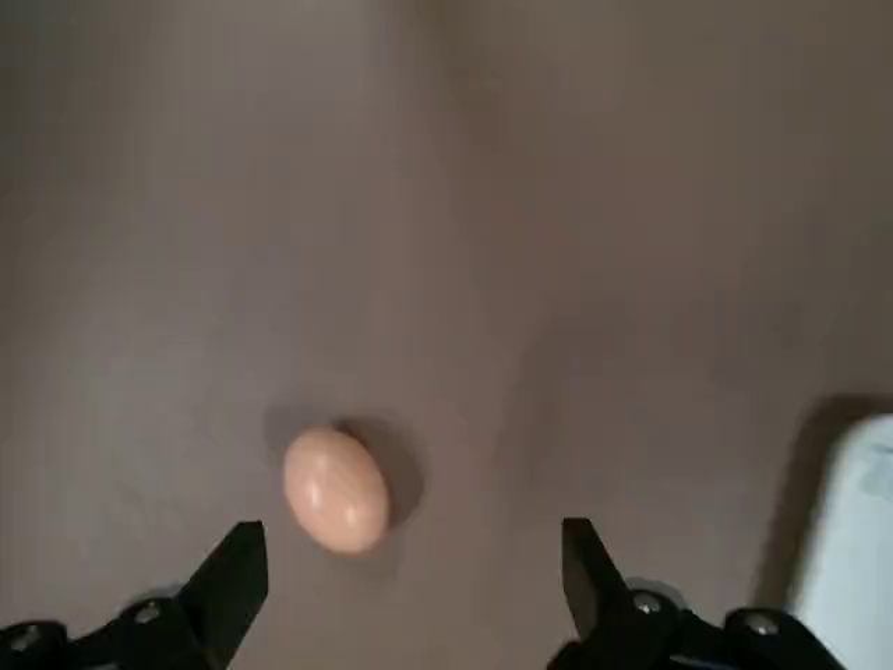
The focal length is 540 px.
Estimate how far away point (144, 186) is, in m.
0.27
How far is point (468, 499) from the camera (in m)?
0.26
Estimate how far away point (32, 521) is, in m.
0.27
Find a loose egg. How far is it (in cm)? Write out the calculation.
Position in the image: (335, 490)
Endpoints: (293, 438), (380, 542)
Apparent size = sqrt((380 - 293)^2 + (542 - 438)^2) = 136 px
Physical size: about 6.2 cm
Distance from the camera = focal length * physical size / apparent size = 540 * 6.2 / 136 = 24.6 cm
